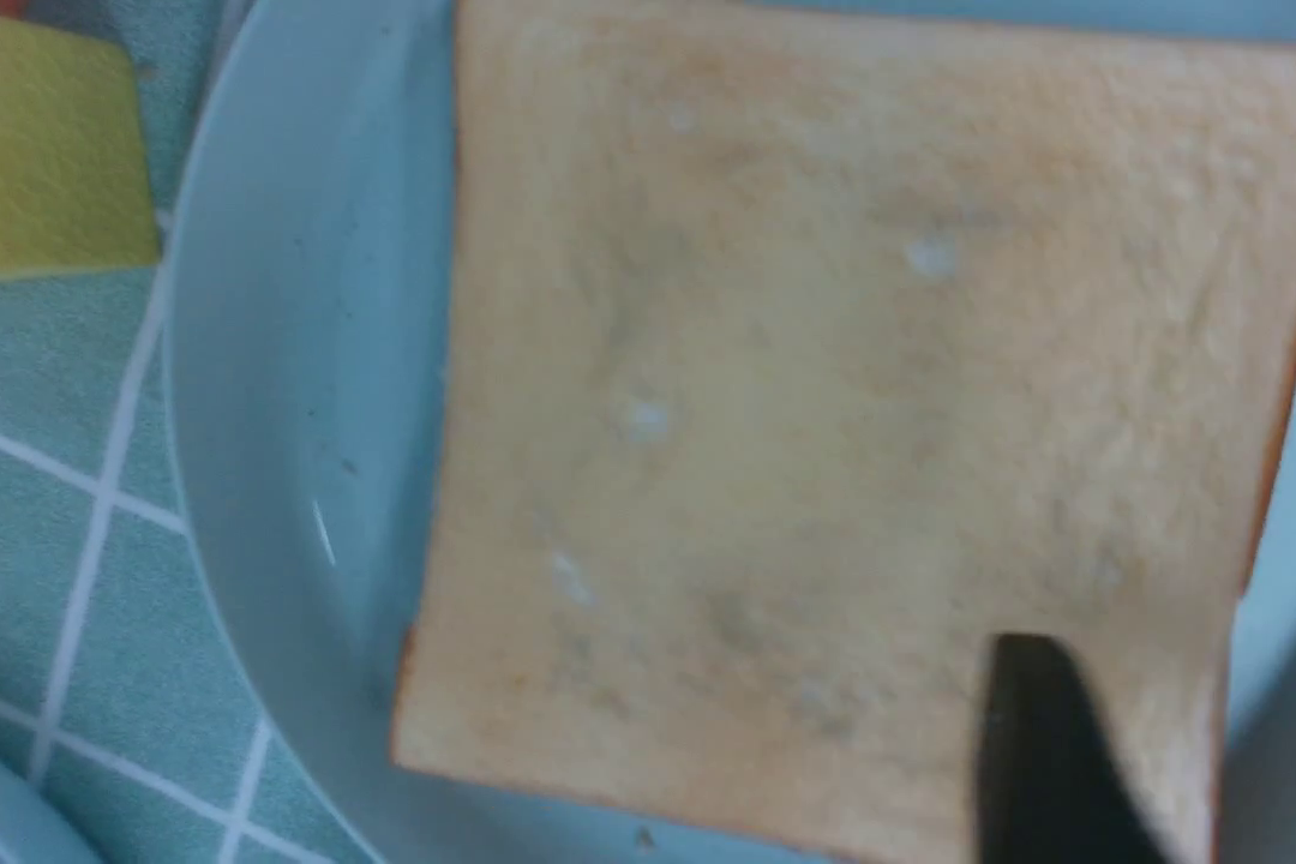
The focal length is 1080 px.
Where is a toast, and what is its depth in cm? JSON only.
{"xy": [835, 359], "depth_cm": 14.3}
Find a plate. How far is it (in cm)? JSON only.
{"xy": [295, 359], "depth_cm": 17.0}
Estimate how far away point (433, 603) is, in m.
0.159
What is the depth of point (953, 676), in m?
0.145
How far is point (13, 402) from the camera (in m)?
0.194
